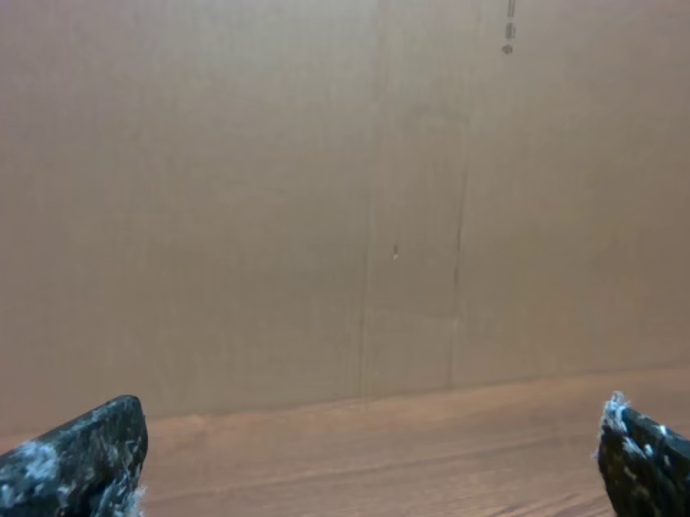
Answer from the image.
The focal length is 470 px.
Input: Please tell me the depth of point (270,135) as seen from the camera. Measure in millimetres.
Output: ~609 mm
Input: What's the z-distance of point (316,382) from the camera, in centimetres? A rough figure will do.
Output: ~69 cm
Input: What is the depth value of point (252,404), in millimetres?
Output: ~682 mm
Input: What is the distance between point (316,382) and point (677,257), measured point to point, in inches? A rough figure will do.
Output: ~26 in
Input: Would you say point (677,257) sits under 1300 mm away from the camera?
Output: yes
